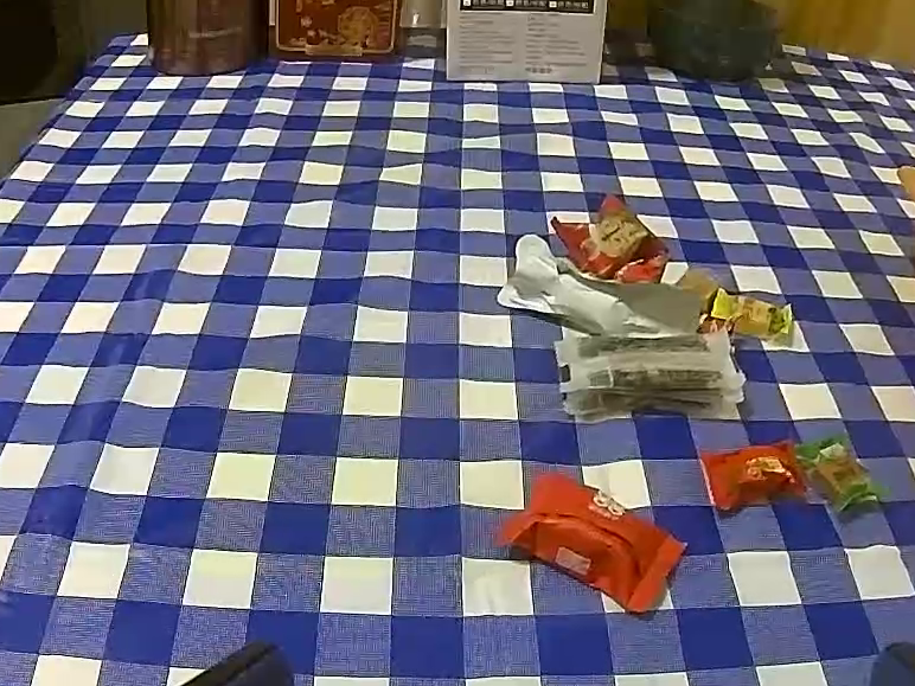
If you reflected this image in a mirror held along its bottom edge, would the reflection show the red wrapper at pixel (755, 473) to the left or right of the red packet at pixel (570, 526)?
Right

Which direction, left or right, would the red packet at pixel (570, 526) need to go to end up on the other side of the red wrapper as seen by the camera?
Right

